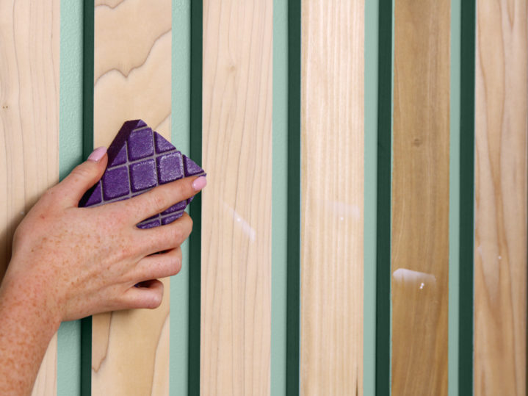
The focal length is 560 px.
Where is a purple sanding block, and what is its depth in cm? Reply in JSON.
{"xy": [142, 171], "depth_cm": 42.8}
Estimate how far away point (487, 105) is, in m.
0.580
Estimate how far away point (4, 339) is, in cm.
34.7
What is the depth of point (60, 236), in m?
0.388
